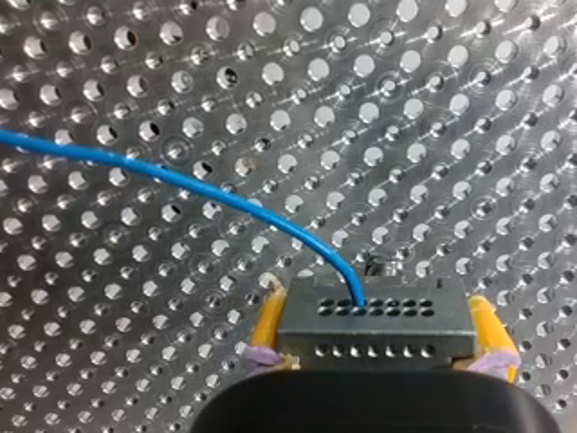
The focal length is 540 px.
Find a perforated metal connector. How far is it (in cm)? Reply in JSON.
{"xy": [408, 332], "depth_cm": 12.3}
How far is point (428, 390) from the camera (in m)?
0.088
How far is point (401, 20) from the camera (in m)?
0.226
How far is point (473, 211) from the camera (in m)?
0.259
